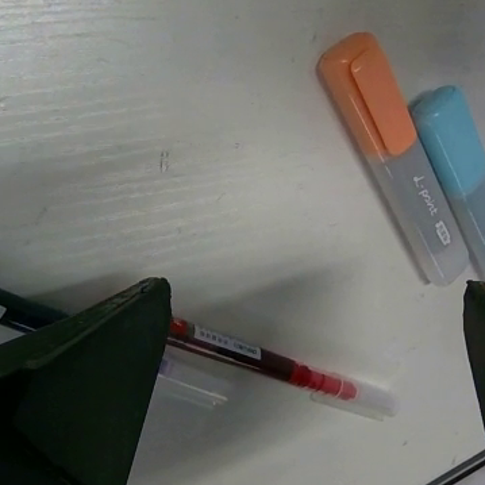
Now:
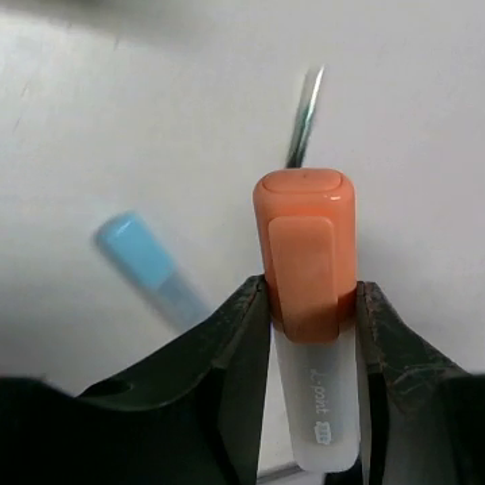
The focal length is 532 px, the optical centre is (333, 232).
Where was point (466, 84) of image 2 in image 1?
out of view
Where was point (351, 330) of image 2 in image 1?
moved
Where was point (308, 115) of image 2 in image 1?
out of view
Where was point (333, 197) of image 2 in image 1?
moved
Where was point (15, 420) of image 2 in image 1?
on the gripper
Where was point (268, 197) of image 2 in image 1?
moved
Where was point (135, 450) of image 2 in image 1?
on the gripper
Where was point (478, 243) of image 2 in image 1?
out of view
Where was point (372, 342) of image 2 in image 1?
on the gripper
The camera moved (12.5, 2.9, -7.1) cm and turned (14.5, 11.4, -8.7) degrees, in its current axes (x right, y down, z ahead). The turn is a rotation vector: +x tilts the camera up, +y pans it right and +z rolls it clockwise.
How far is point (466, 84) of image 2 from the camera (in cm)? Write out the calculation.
Match in image 1: out of view, so can't triangulate
Depth by eye ≈ 50.4 cm
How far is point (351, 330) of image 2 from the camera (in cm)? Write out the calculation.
Match in image 1: it moved, so can't triangulate
Depth by eye ≈ 14.7 cm
